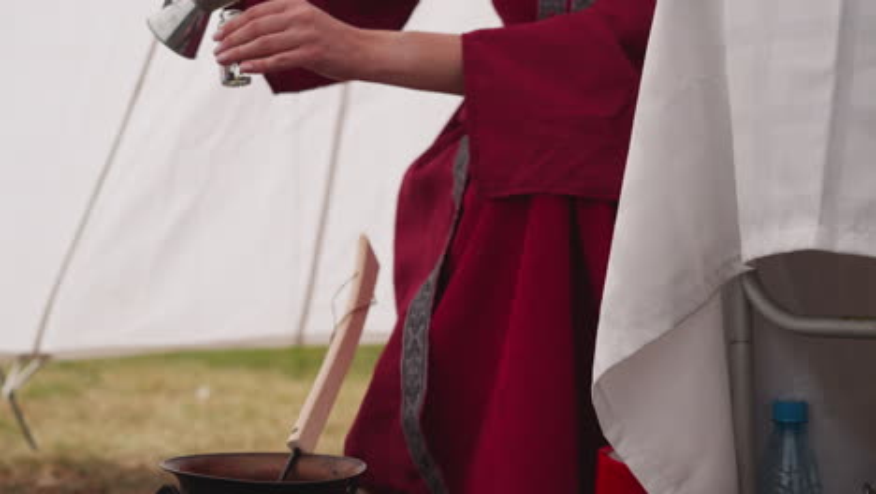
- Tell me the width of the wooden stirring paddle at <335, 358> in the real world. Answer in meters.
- 0.03 m
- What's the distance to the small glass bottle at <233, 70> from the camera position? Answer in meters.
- 2.40 m
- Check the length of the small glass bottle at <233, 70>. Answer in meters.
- 0.09 m
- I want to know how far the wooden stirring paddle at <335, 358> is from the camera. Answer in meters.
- 2.46 m
